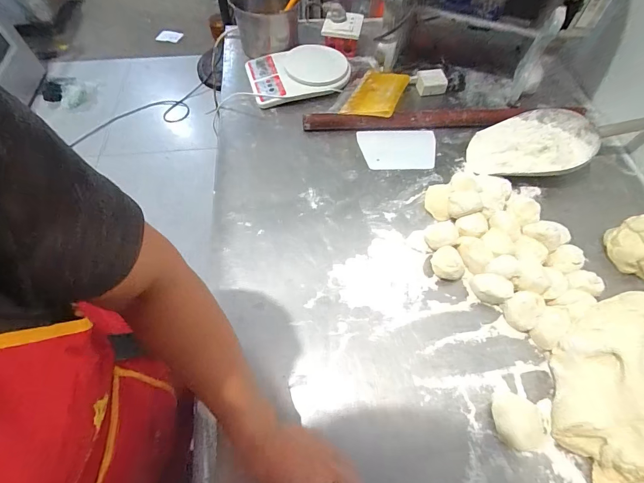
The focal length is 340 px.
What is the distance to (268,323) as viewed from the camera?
0.50 meters

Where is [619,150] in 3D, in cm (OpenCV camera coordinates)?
(57.4, -17.6, 66.2)

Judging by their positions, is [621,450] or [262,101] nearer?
[621,450]

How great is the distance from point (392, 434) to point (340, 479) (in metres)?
0.11

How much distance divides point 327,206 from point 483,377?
34.9cm

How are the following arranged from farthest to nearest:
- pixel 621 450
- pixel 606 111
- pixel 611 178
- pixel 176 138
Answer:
pixel 176 138 > pixel 606 111 > pixel 611 178 > pixel 621 450

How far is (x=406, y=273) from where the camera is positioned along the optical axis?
0.54 m

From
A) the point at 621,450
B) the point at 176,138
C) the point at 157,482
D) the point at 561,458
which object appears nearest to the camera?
the point at 621,450

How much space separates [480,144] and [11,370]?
703mm

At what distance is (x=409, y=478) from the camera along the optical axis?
409 millimetres

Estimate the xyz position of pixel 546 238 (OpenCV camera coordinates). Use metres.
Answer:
(0.339, -0.005, 0.518)

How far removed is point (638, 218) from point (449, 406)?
0.42 meters

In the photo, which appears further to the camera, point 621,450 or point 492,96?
point 492,96

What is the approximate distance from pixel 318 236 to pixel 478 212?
0.26m

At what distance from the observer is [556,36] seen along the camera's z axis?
583mm

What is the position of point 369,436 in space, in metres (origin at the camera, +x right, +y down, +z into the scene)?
(0.060, 0.246, 0.433)

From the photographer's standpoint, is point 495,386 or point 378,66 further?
point 378,66

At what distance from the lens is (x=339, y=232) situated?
22.59 inches

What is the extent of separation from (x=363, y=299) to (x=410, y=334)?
0.08 meters

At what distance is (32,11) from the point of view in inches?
80.05

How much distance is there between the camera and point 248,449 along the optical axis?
1.080 feet

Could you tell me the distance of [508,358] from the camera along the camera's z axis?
47.9 cm

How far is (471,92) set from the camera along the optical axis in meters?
0.76
